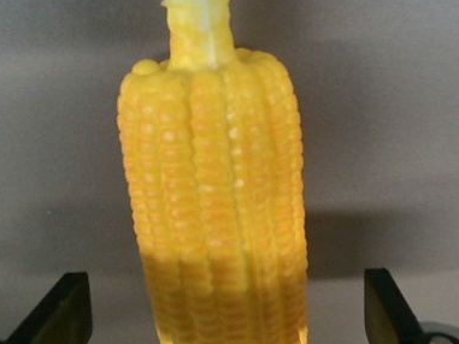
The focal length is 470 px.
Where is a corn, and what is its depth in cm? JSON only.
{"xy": [206, 116], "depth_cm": 11.8}
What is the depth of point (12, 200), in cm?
16.4
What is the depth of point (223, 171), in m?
0.119
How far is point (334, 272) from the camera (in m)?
0.169
